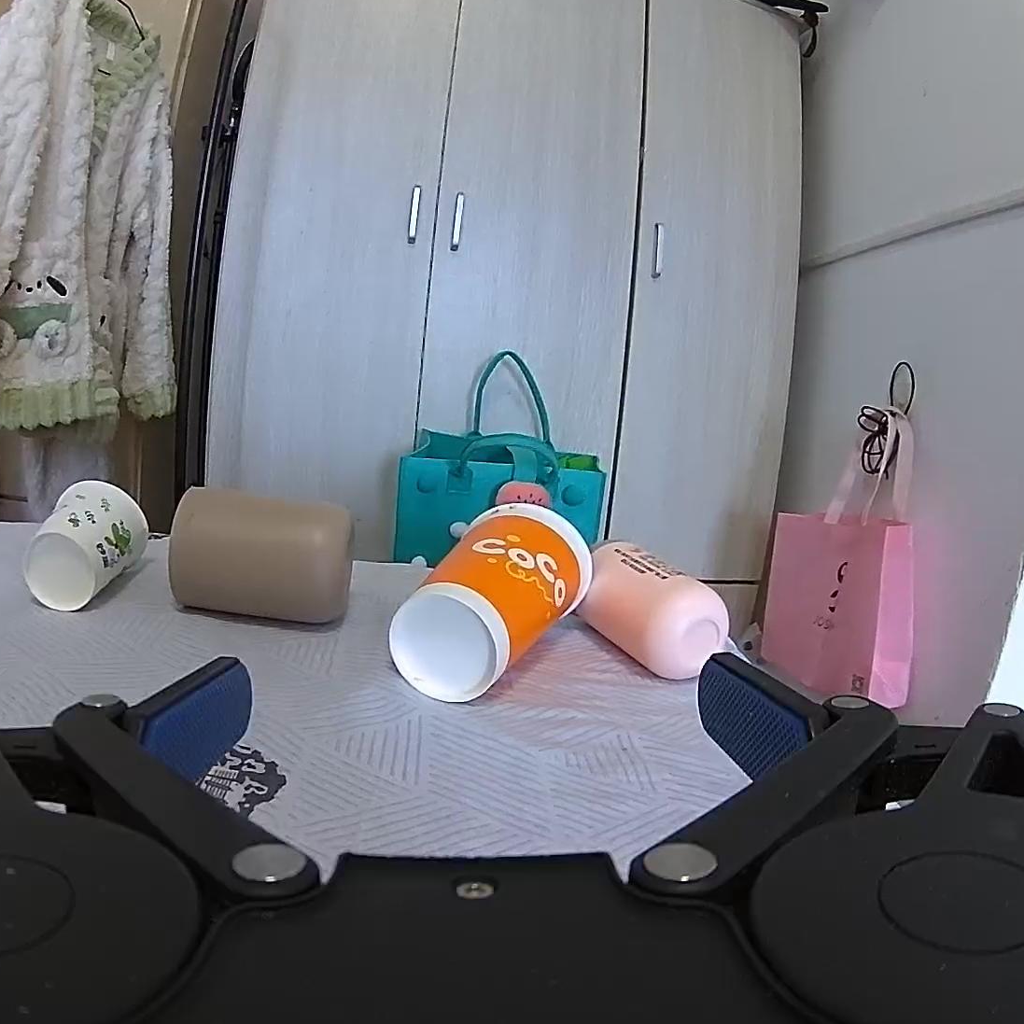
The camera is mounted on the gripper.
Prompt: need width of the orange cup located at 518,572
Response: ~6.4 cm

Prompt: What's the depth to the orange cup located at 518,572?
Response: ~36.0 cm

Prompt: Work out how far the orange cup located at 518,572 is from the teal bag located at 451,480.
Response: ~59.0 cm

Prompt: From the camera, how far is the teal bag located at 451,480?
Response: ~94.4 cm

